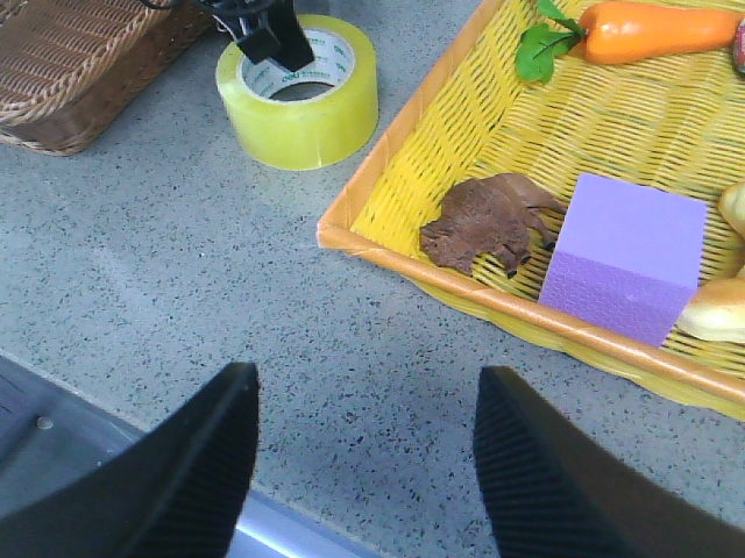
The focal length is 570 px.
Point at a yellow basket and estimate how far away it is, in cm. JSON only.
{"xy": [658, 122], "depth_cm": 40.1}
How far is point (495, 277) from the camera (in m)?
0.326
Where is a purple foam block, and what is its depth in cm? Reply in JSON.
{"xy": [622, 273], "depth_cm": 25.8}
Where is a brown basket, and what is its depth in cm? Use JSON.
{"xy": [65, 40], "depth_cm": 48.8}
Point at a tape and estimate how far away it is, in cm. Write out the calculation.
Pixel: (314, 133)
Edges: (232, 123), (375, 66)
Size in pixels = √((375 − 232)² + (123 − 66)²) = 154 px
Physical size ≈ 10.7 cm
Depth = focal length × physical size / size in pixels = 570 × 10.7 / 154 = 39.6 cm
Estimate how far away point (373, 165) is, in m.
0.298
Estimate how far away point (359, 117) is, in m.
0.408
